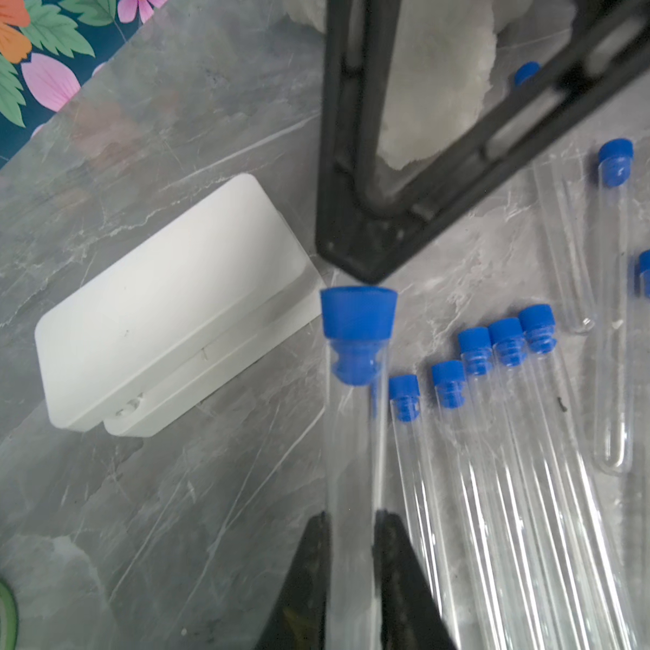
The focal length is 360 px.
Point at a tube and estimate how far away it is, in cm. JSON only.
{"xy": [611, 269], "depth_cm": 18.7}
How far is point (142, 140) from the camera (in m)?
0.307
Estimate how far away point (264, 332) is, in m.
0.198
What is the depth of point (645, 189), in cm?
19.6
